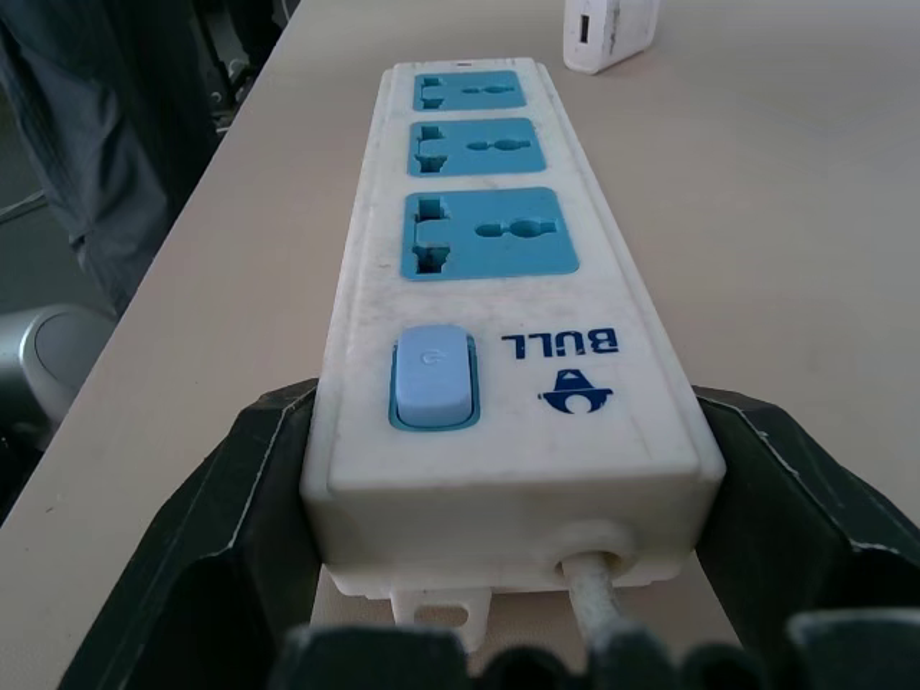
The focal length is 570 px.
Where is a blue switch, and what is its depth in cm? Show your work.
Position in the image: (433, 387)
Opposite edges: (394, 376), (472, 376)
Size in pixels = 472 - 394 = 78 px
Real size ≈ 1.1 cm
Distance = focal length × real size / size in pixels = 570 × 1.1 / 78 = 8.0 cm
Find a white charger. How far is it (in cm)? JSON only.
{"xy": [605, 29], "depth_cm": 25.2}
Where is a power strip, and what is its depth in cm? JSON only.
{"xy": [509, 424], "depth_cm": 7.7}
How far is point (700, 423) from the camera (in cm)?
7.7
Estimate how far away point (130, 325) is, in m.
0.164
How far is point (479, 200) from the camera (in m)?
0.123
